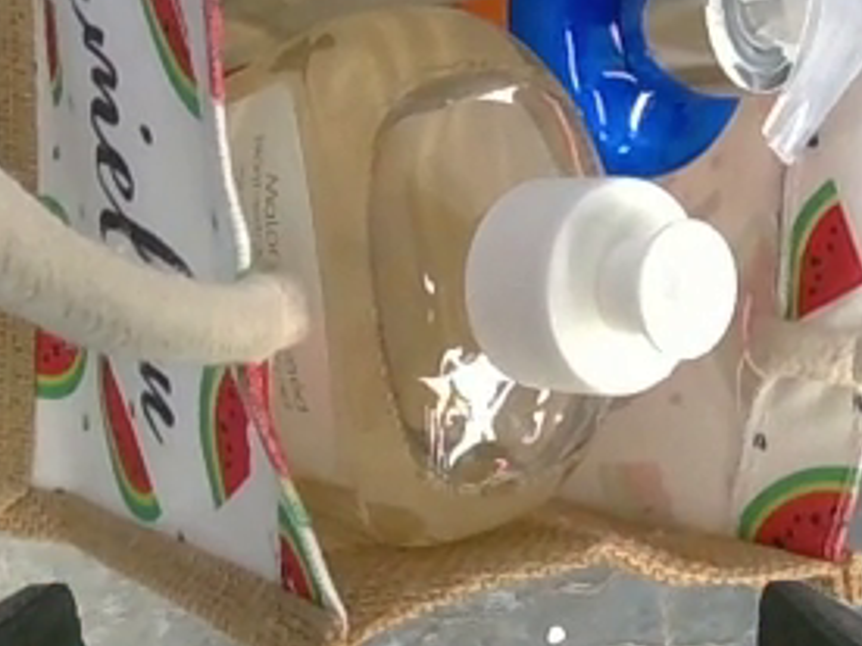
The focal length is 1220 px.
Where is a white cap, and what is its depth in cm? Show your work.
Position in the image: (604, 285)
Endpoints: (466, 287), (735, 287)
Span in the image = 735 - 466 = 269 px
Physical span: about 3.7 cm
Distance = focal length * physical span / span in the image = 1220 * 3.7 / 269 = 16.8 cm
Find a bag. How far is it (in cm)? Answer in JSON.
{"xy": [132, 447], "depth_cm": 25.2}
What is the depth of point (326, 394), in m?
0.192
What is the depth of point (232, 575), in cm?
21.6
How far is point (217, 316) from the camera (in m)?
0.150
